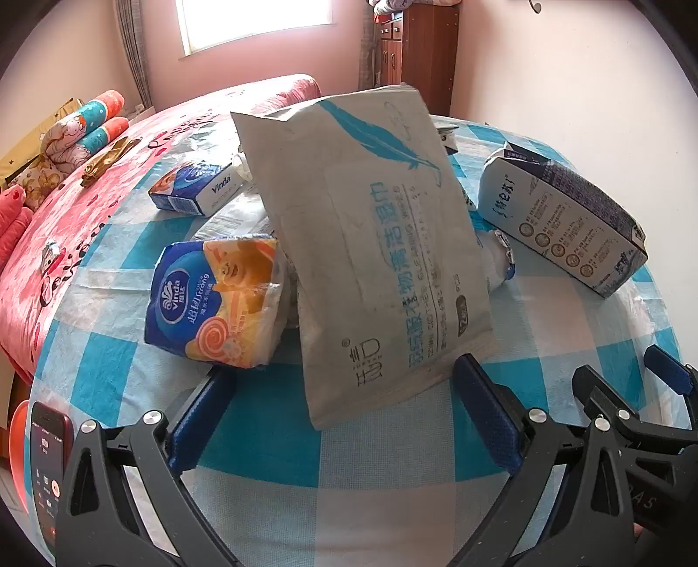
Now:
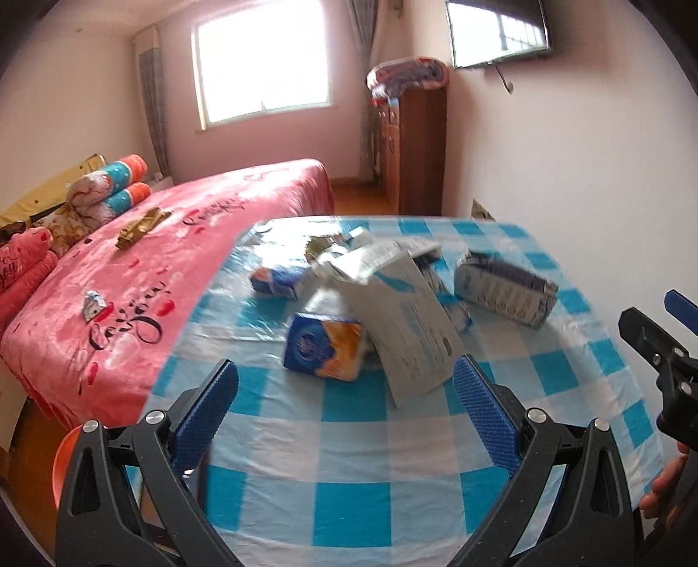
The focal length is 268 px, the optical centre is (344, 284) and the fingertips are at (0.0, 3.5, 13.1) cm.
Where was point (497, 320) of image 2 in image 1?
[552, 273]
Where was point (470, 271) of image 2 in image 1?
[514, 175]
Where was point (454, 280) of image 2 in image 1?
[480, 189]
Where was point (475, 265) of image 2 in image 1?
[524, 166]
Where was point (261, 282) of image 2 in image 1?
[160, 196]
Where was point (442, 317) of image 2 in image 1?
[467, 246]
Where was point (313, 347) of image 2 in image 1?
[184, 298]
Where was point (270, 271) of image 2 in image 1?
[174, 178]
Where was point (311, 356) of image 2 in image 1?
[180, 317]
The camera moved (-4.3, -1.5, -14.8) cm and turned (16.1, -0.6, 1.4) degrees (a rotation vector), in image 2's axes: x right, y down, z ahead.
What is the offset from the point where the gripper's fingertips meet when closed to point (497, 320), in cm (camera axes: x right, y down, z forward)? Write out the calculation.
Match in image 1: (552, 273)
Lens distortion: too large to triangulate
Depth ≈ 28.9 cm
Right of the camera ≈ 18.8 cm
Down from the camera ≈ 4.4 cm
From the fingertips = (right, down, depth) - fingertips = (18.8, 4.4, 28.9) - (0.0, 3.5, 13.1) = (18.8, 0.9, 15.8) cm
Is that point where the fingertips would close? no
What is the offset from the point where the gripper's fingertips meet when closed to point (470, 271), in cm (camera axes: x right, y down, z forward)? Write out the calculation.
Match in image 1: (514, 175)
Lens distortion: too large to triangulate
Depth ≈ 29.4 cm
Right of the camera ≈ 15.0 cm
Down from the camera ≈ -1.6 cm
From the fingertips = (right, down, depth) - fingertips = (15.0, -1.6, 29.4) - (0.0, 3.5, 13.1) = (15.0, -5.1, 16.3) cm
Is that point where the fingertips would close? no
